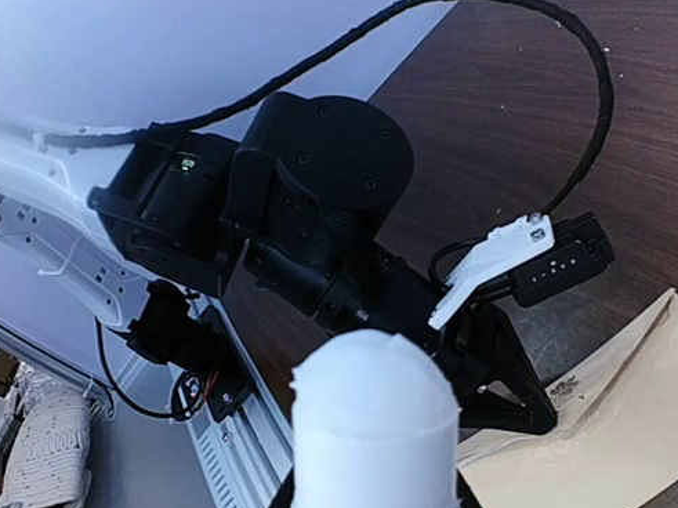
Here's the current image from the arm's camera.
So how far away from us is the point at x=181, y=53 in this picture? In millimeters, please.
620 millimeters.

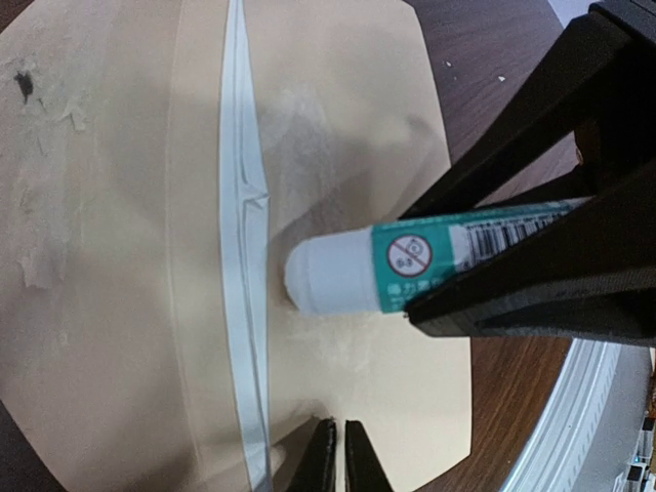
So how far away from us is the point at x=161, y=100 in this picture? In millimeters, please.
79 millimeters.

